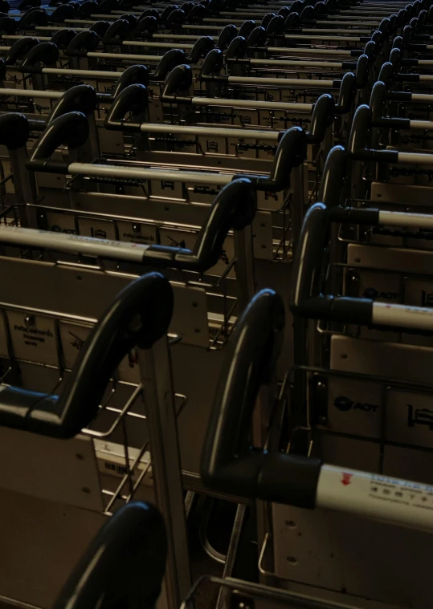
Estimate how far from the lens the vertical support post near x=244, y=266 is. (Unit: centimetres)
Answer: 190.2
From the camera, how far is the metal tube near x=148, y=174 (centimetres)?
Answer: 202.7
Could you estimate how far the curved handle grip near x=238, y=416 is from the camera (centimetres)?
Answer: 125.3
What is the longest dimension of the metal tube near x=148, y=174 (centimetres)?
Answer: 31.9
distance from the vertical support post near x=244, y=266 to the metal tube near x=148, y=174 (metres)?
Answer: 0.288
